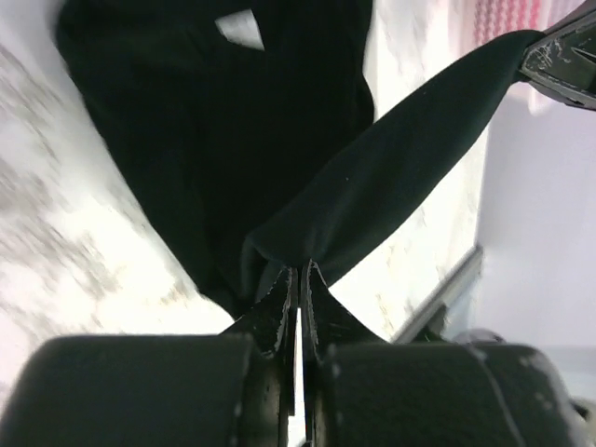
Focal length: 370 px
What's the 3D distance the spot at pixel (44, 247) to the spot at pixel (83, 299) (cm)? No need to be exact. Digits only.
4
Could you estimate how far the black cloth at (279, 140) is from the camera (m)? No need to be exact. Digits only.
0.30
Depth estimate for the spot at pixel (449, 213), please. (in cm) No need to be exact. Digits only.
62
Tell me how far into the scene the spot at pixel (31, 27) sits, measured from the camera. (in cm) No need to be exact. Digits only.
17
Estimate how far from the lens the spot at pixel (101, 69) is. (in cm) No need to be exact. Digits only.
19
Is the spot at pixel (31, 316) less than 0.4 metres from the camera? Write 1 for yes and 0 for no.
1
